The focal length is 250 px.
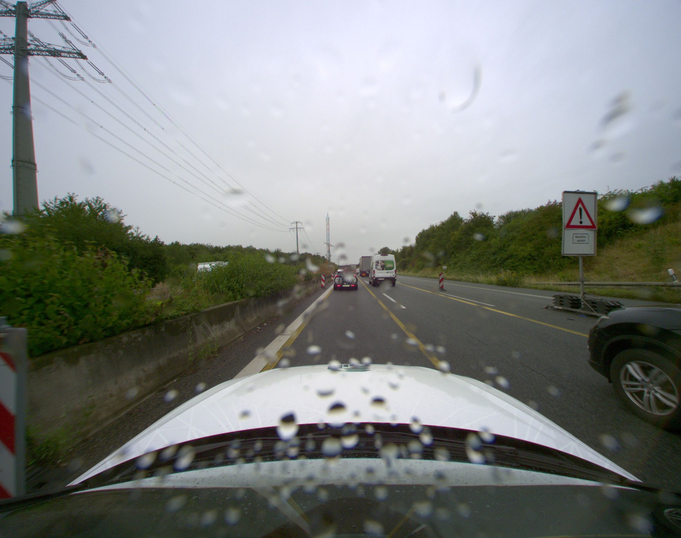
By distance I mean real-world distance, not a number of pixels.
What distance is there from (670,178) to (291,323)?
106ft

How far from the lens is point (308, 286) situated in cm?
1504

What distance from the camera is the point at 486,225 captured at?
40.5 metres

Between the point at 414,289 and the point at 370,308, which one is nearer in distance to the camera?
the point at 370,308

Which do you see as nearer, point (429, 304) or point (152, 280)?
point (152, 280)

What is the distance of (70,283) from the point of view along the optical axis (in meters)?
2.55

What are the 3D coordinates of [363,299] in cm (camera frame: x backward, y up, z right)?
(-1307, -160, 94)

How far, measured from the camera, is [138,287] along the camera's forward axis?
3419 mm

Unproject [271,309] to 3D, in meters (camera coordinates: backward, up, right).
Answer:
(-8.38, -1.36, -2.43)

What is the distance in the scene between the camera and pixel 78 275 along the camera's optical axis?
2818 millimetres

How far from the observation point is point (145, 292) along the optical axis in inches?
123

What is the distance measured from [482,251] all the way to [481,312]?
28.2m

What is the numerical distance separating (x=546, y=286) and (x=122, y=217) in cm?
3780

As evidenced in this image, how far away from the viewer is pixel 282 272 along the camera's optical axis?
9.62 metres

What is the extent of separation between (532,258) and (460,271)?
1135 cm

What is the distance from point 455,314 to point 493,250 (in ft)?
88.9

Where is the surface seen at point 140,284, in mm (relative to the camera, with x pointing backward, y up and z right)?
(-3139, -204, -2519)

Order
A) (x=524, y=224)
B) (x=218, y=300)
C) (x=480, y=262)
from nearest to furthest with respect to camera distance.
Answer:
(x=218, y=300)
(x=524, y=224)
(x=480, y=262)

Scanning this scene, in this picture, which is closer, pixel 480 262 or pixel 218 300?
pixel 218 300

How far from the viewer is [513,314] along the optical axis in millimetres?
8079

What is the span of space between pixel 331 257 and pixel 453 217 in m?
25.1

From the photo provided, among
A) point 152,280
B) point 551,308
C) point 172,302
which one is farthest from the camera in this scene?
point 551,308

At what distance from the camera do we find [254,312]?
6957mm
